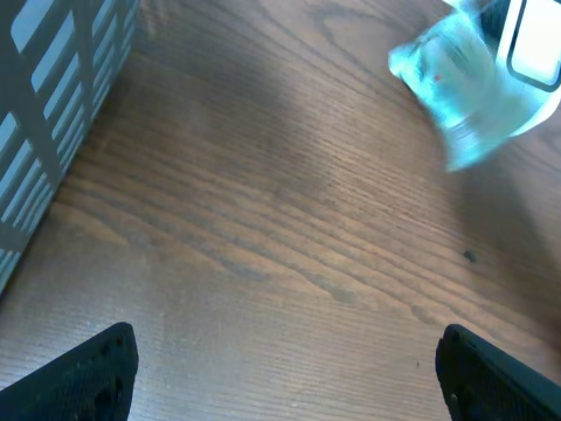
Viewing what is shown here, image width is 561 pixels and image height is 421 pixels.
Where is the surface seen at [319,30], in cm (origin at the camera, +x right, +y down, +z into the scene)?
(3.7, -16.9, 35.5)

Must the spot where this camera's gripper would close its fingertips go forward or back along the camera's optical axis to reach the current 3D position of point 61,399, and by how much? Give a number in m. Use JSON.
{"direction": "back", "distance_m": 0.027}

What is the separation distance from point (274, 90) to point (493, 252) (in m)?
0.272

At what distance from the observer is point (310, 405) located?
0.945 ft

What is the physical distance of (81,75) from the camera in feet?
0.498

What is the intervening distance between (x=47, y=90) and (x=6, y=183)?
0.108ft

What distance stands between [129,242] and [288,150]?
0.145 m

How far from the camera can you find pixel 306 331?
0.978 ft

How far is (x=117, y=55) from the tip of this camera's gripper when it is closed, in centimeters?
18.5

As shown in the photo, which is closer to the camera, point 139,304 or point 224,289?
point 139,304

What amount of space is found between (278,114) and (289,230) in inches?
3.95

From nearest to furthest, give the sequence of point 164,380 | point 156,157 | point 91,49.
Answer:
point 91,49 → point 164,380 → point 156,157

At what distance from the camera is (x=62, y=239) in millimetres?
251

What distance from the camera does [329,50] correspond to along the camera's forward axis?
1.164ft

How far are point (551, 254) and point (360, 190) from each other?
24.8 cm

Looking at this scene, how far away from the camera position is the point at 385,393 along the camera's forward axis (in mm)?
312

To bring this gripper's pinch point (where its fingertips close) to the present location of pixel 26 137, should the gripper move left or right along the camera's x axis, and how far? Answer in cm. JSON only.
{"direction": "left", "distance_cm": 8.2}

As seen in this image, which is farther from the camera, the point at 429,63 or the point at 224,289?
the point at 429,63

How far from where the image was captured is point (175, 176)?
284 millimetres

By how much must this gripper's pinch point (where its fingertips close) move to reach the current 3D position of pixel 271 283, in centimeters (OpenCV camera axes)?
(-0.7, 2.3, 20.0)

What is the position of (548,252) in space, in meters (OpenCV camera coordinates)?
(0.296, 0.046, 0.412)

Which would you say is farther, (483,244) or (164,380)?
(483,244)

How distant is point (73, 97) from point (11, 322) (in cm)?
16.0

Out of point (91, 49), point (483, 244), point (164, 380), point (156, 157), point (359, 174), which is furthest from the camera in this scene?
point (483, 244)

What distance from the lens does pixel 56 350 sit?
238mm

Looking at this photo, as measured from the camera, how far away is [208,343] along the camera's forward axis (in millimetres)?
271

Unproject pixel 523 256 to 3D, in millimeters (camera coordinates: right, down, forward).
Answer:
(257, 49, 396)
